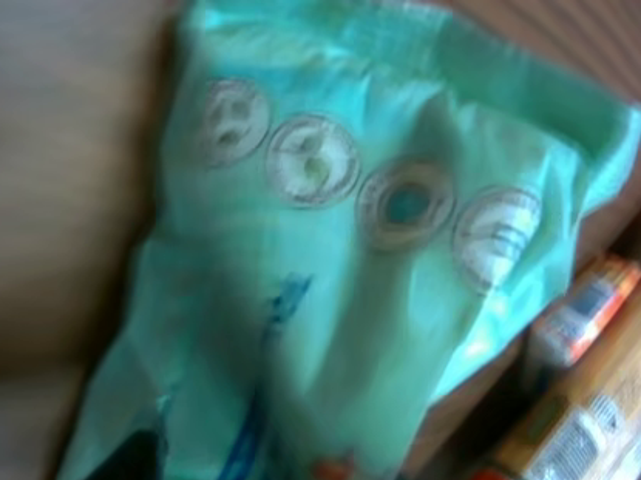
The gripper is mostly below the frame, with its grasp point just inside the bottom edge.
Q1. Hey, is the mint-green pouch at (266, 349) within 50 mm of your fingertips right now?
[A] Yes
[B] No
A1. A

